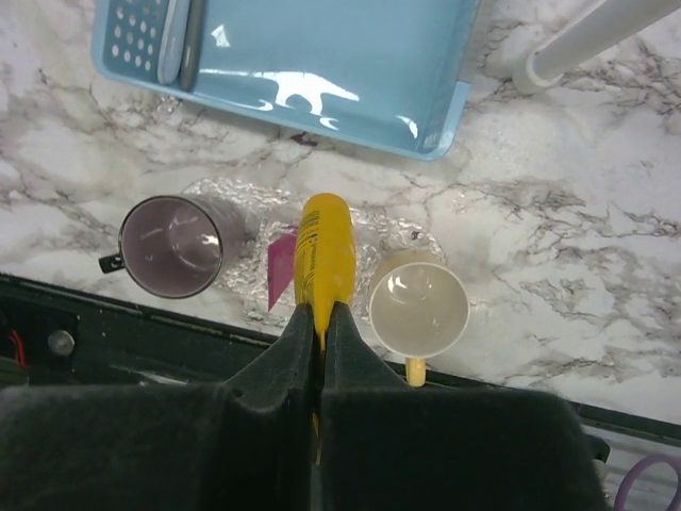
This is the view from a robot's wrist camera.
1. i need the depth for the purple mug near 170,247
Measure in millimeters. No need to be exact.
Around 423 millimeters
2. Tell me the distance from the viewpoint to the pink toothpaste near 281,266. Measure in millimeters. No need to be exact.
Around 292 millimeters
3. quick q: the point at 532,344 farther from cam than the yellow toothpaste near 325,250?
Yep
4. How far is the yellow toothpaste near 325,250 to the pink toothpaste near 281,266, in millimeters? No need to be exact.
Around 117 millimeters
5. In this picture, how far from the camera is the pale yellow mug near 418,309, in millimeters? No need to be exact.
Around 424 millimeters
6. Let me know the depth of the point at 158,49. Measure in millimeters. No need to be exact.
Around 395 millimeters
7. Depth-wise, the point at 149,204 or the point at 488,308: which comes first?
The point at 149,204
